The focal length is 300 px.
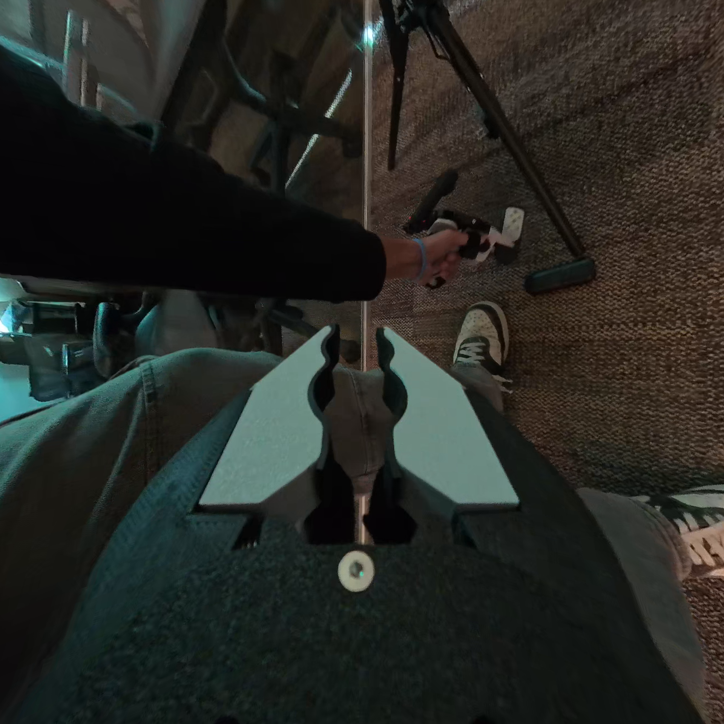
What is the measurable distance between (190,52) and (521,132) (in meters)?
0.69

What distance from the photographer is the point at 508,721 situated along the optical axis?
36 millimetres

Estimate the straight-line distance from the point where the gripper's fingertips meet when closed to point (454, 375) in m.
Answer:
0.40

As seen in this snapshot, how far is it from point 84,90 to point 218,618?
38.06 inches

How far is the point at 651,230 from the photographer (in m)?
0.46

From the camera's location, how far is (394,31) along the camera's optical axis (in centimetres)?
44.6

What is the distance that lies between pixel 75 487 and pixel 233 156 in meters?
1.72

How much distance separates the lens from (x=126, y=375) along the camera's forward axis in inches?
8.70

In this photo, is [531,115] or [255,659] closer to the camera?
[255,659]

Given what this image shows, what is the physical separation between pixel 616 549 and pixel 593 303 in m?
0.37

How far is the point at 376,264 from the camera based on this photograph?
0.35m

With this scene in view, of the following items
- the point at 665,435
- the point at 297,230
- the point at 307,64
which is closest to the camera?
the point at 297,230

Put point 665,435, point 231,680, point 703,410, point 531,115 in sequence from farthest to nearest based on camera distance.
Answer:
point 531,115 → point 665,435 → point 703,410 → point 231,680

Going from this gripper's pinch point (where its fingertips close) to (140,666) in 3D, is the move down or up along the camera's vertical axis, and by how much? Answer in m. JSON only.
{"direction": "down", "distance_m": 0.056}

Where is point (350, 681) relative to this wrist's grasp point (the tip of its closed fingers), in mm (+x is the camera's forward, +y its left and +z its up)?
(-113, 1, -56)

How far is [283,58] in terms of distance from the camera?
1.14m

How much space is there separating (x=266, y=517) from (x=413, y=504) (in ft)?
0.11

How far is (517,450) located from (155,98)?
106.3 centimetres

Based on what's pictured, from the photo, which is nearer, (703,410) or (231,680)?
(231,680)

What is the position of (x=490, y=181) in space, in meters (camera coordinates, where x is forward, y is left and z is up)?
(0.643, -0.272, 0.383)

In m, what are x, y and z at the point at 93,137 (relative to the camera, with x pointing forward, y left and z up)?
(0.201, 0.177, 0.149)

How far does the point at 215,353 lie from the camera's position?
0.26m

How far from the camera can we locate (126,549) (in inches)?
2.21

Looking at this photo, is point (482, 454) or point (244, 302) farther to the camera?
point (244, 302)

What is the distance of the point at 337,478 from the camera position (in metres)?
0.27

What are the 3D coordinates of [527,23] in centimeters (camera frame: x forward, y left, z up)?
(59.1, -32.2, 65.8)

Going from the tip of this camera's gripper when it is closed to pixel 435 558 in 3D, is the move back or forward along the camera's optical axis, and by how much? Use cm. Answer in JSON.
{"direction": "back", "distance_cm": 10.1}
